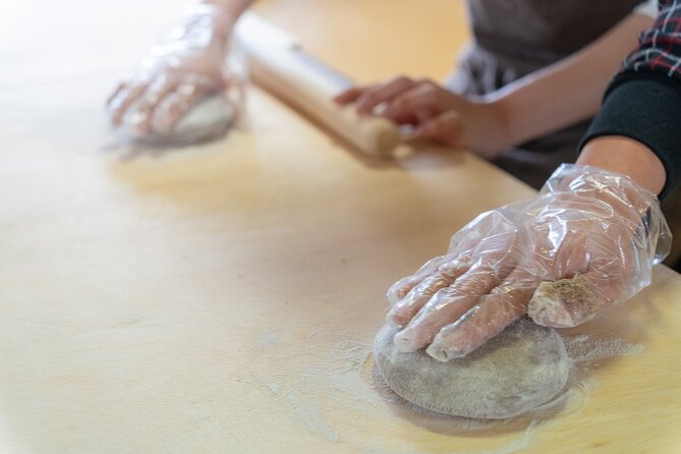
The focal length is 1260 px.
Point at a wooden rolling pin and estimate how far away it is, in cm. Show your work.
Location: (309, 87)
Opposite edges: (238, 25), (391, 154)
Apparent size = √((391 - 238)² + (154 - 25)²) = 200 px
Actual size ≈ 18.2 cm
Depth = focal length · actual size / apparent size = 1260 · 18.2 / 200 = 114.7 cm
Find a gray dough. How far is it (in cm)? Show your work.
Location: (479, 374)
Opposite edges: (384, 378), (567, 370)
Apparent size = √((567 - 384)² + (378 - 370)²) = 183 px
Actual size ≈ 11.4 cm
Depth = focal length · actual size / apparent size = 1260 · 11.4 / 183 = 78.5 cm
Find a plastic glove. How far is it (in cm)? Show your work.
Location: (533, 263)
Opposite edges: (389, 322), (658, 208)
Apparent size = √((658 - 389)² + (322 - 208)²) = 292 px
Actual size ≈ 19.0 cm
Depth = focal length · actual size / apparent size = 1260 · 19.0 / 292 = 82.0 cm
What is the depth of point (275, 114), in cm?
115.0
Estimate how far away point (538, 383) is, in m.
0.78
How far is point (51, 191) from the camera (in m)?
1.01
